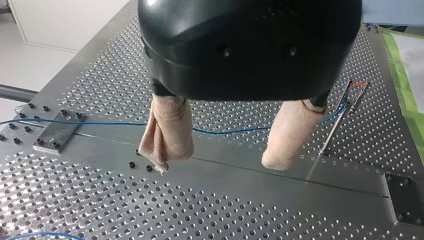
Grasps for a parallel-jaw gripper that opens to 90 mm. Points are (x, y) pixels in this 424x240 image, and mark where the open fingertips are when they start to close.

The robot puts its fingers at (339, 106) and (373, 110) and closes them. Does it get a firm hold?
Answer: No

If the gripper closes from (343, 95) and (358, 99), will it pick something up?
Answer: No

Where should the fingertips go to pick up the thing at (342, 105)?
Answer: [[335, 95], [367, 98]]

